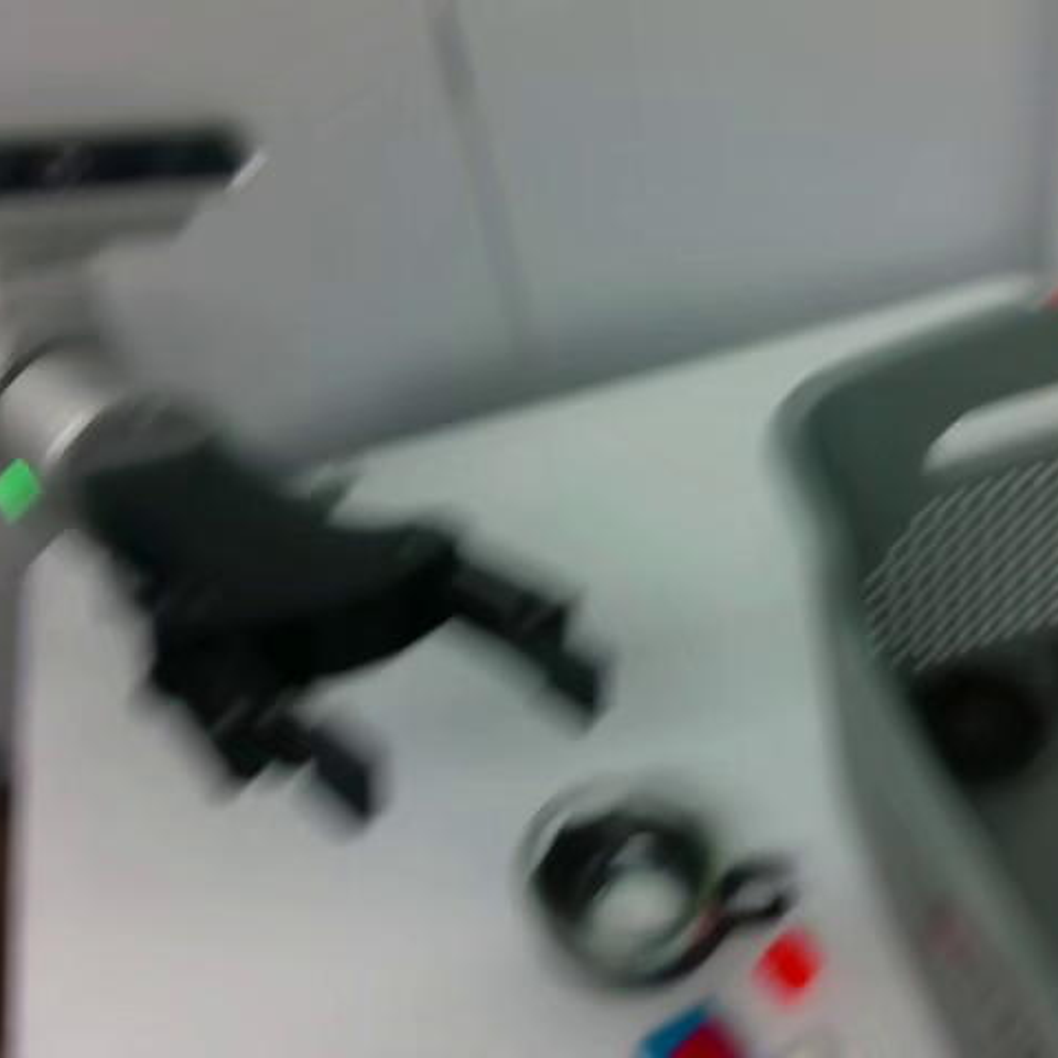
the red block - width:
2 cm
